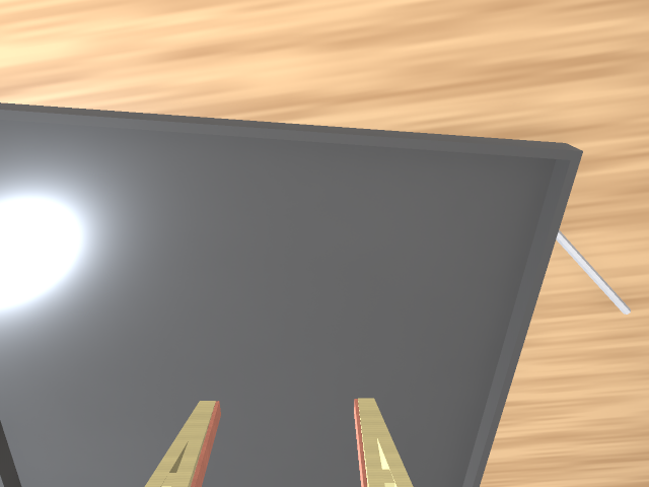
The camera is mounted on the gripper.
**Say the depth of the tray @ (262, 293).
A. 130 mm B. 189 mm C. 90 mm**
B

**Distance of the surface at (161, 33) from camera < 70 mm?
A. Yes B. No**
B

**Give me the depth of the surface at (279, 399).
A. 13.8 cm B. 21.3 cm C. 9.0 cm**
B

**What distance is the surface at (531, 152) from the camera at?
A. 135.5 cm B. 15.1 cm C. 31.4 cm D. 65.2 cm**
B

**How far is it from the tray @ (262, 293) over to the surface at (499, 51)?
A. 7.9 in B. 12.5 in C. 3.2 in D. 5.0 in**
D

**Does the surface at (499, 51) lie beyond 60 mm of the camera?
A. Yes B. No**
A

